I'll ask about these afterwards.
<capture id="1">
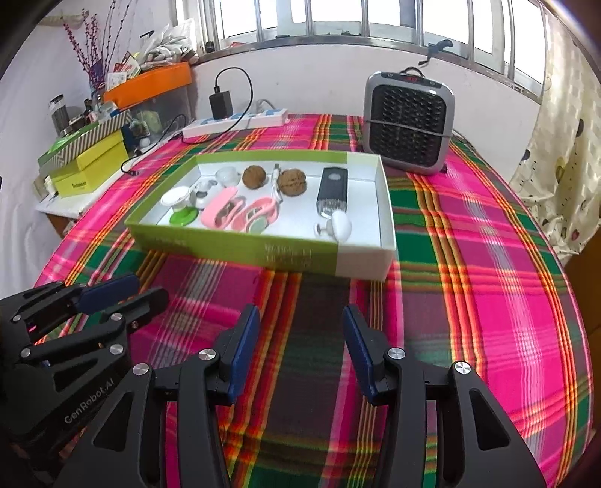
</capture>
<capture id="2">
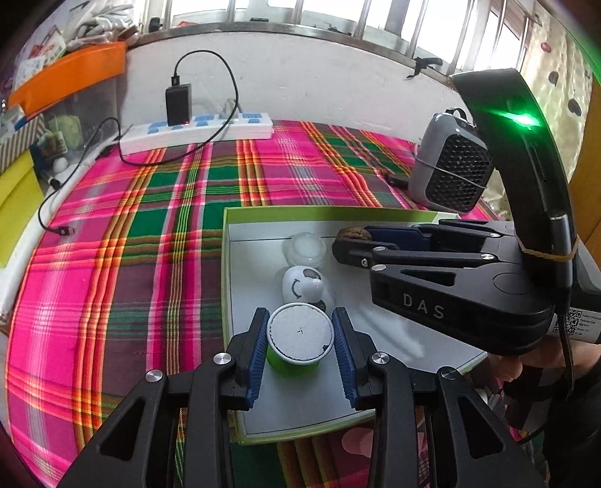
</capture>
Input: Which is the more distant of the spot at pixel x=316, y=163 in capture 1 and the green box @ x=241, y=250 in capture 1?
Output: the spot at pixel x=316, y=163 in capture 1
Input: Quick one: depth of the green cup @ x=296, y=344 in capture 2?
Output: approximately 10.3 centimetres
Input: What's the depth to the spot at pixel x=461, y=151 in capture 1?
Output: approximately 35.2 centimetres
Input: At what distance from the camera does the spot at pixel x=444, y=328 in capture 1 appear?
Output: approximately 13.2 centimetres
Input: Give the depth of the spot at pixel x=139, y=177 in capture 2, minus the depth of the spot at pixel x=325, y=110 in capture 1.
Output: -30.0 centimetres
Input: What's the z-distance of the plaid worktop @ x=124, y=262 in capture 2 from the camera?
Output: approximately 15.0 centimetres
